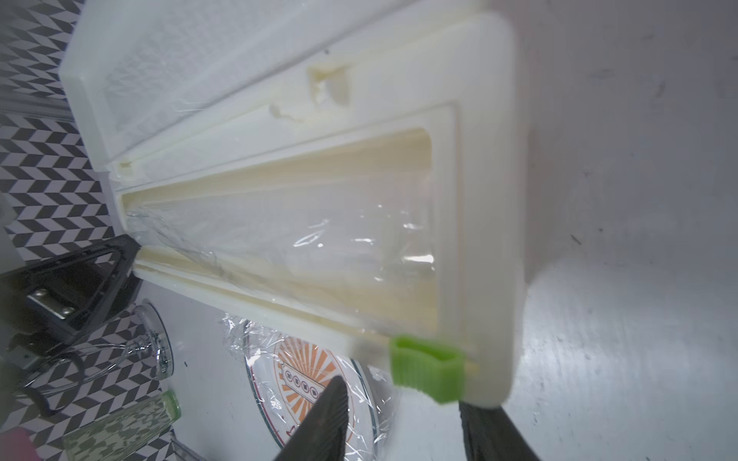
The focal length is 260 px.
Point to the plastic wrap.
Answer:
(375, 385)

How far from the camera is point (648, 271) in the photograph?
0.351 ft

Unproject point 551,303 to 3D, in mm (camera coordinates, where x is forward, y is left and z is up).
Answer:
(127, -88, -32)

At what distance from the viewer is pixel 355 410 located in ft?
0.671

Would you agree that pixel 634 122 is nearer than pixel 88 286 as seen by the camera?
Yes

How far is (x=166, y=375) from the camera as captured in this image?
1.676 ft

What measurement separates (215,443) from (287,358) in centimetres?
33.1

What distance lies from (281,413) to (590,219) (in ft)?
1.008

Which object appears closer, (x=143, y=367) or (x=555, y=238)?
(x=555, y=238)

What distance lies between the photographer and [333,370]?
0.214 m

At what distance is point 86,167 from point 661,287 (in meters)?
0.846

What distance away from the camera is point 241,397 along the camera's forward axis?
1.104 ft

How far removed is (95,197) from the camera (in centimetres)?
54.6

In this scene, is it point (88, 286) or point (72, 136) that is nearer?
point (88, 286)

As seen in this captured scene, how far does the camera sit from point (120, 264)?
20.9cm

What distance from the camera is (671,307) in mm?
105

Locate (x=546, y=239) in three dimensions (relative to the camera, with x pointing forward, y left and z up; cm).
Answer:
(12.4, -8.2, -0.2)

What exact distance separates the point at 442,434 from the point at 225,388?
331mm
